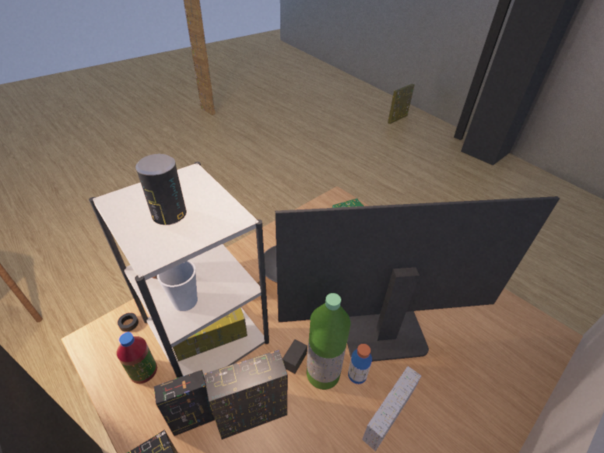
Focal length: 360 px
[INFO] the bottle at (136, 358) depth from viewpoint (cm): 84.7
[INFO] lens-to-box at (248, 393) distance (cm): 72.5
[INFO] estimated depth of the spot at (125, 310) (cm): 107.2
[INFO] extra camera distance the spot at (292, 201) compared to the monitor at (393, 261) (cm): 170.4
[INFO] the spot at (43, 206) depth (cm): 242.5
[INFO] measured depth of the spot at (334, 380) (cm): 89.4
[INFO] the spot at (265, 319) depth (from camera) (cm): 92.4
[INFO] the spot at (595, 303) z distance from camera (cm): 194.9
